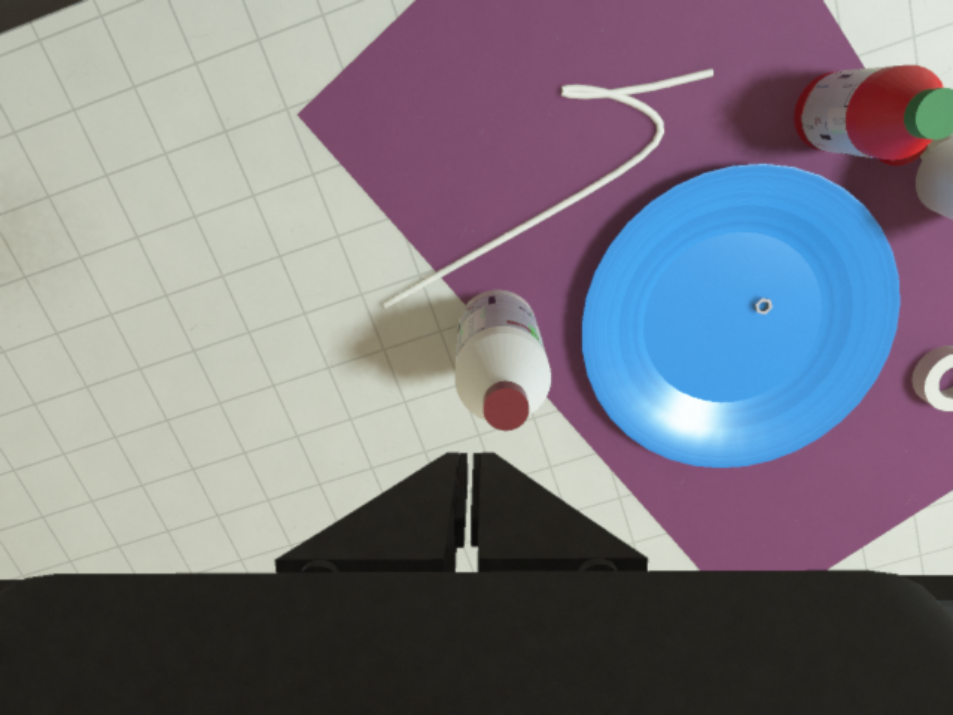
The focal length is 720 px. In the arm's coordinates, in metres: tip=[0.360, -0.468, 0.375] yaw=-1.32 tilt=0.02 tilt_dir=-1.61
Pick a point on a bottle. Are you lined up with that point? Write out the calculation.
Bottle: at (501, 359)
Spot straight below the gripper: (471, 191)
Offset right in the picture ~ 0.018 m
Offset up in the picture ~ -0.096 m
Picture right, in the arm's axes = (cos(yaw), sin(yaw)) = (cos(-1.32), sin(-1.32)) = (0.248, -0.969)
Picture up, in the arm's axes = (-sin(yaw), cos(yaw)) = (0.969, 0.248)
Move = offset right * picture right + offset up * picture up = 0.018 * (0.248, -0.969) + (-0.096) * (0.969, 0.248) = (-0.089, -0.041) m
New position = tip + move = (0.360, -0.468) + (-0.089, -0.041) = (0.271, -0.509) m
Length of the move = sqrt((-0.089)**2 + (-0.041)**2) = 0.098 m
Lined up (within 0.02 m)? 0.098 >= 0.02, so no
